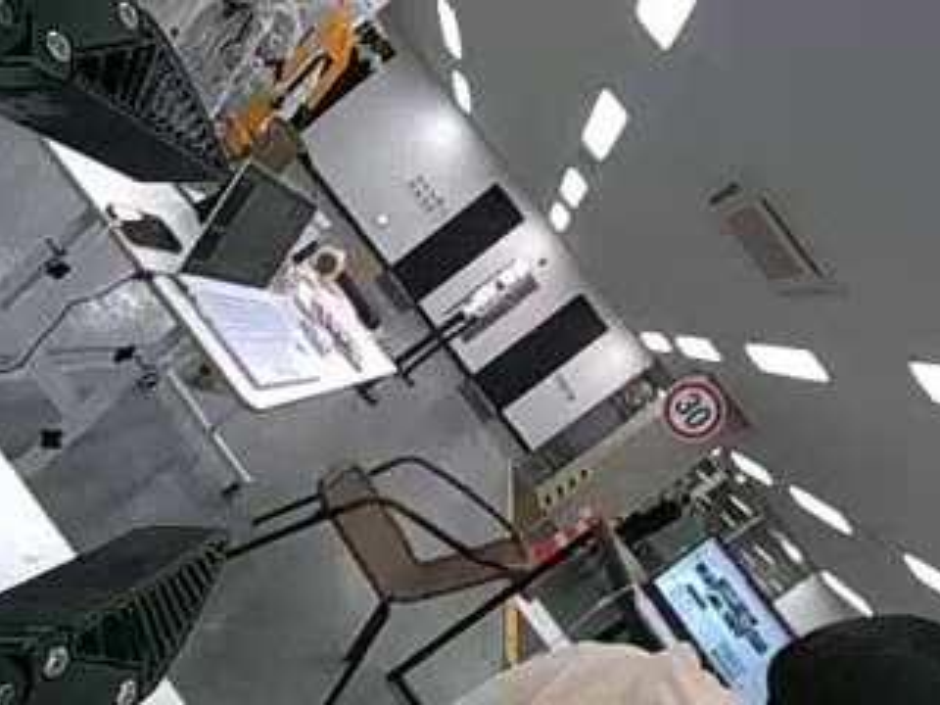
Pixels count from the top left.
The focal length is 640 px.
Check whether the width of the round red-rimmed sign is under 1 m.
yes
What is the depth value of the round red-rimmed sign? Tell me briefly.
4.66 m, roughly.
